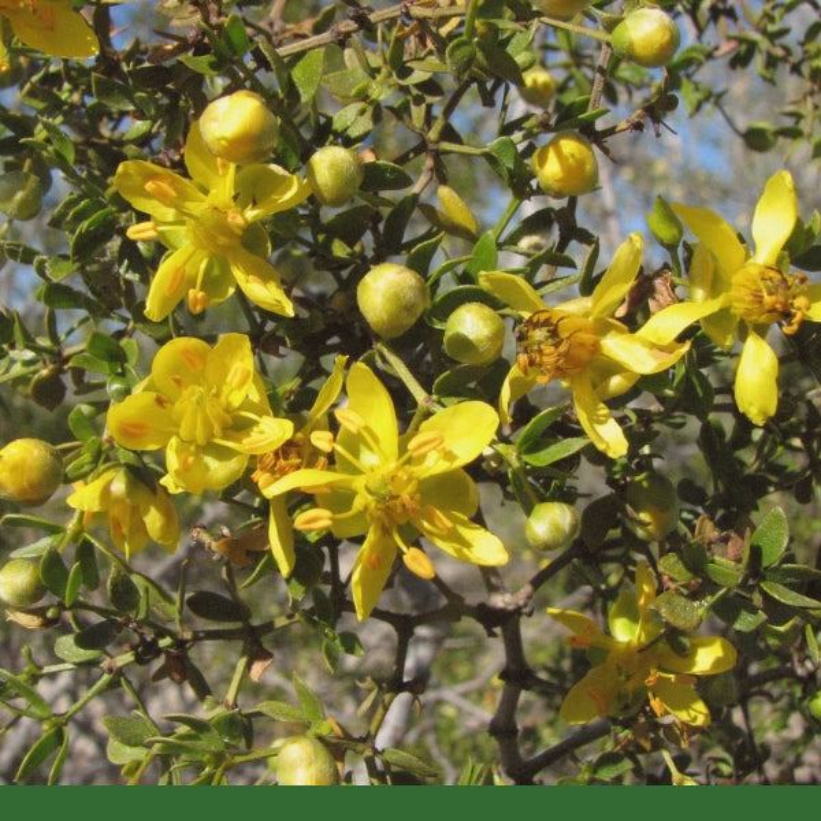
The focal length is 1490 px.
Estimate the camera's range to the yellow petal @ (372, 418). Answer in a sentence.
Answer:
The camera is separated from the yellow petal @ (372, 418) by 13.6 cm.
Say the depth of the flower center @ (556, 344). Answer in a sentence.
Answer:
The camera is separated from the flower center @ (556, 344) by 13.8 cm.
Depth of the yellow flower @ (397, 486) from the viewer? Answer in a sentence.
Answer:
The depth of the yellow flower @ (397, 486) is 13.5 cm.
Would the point at (545, 179) be more than 8 cm from the camera in this shot? True or false?
Answer:
True
What's the range from the camera to the round fruit @ (240, 127)? Answer in a sentence.
Answer:
The range from the camera to the round fruit @ (240, 127) is 12.9 cm.
